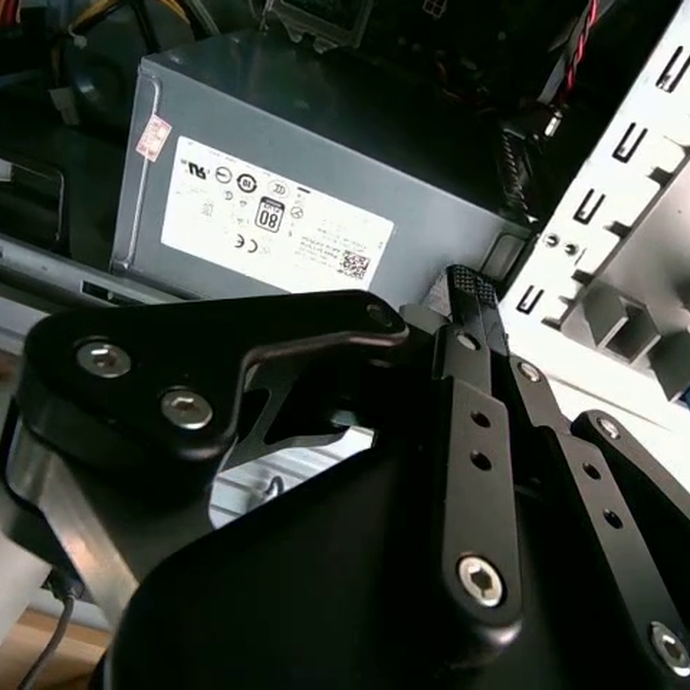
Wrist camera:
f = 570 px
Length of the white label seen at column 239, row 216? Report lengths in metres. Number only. 0.08
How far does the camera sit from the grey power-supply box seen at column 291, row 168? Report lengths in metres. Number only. 0.19
